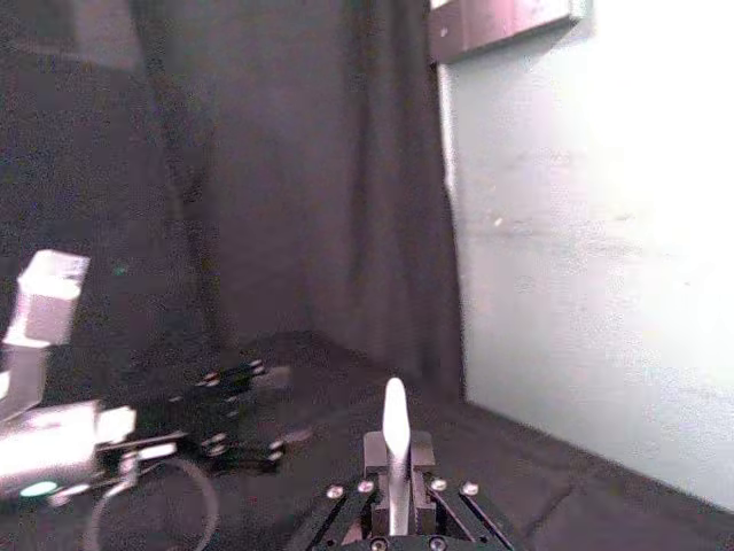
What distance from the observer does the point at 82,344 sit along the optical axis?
71.6 cm

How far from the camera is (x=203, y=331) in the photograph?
0.81m

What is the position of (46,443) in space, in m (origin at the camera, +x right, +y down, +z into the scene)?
(-0.221, 0.116, 0.309)

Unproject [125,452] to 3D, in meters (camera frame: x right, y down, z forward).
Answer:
(-0.178, 0.131, 0.331)

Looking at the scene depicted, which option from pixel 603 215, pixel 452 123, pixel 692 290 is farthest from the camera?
pixel 452 123

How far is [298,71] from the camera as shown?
0.78 meters

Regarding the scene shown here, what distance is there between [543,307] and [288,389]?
0.46m

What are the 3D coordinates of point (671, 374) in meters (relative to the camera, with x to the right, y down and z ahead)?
(0.446, 0.144, 0.654)

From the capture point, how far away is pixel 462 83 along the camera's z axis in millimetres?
820

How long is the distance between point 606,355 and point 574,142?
341 millimetres

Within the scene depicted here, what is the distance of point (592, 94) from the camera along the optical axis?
2.144ft

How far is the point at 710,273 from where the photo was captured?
0.59 m

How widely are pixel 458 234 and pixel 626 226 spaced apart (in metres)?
0.32

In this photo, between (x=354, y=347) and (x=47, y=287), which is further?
(x=354, y=347)

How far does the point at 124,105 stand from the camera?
67.4 centimetres

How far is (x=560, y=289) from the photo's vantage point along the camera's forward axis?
762 millimetres

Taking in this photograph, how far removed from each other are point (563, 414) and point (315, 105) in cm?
71.0

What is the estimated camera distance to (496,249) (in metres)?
0.85

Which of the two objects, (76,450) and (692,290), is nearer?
(76,450)

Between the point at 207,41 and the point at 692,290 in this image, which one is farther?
the point at 207,41

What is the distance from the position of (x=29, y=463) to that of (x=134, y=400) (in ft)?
1.34

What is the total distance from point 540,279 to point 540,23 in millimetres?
400

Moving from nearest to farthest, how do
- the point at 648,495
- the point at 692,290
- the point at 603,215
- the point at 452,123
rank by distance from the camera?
the point at 648,495 < the point at 692,290 < the point at 603,215 < the point at 452,123
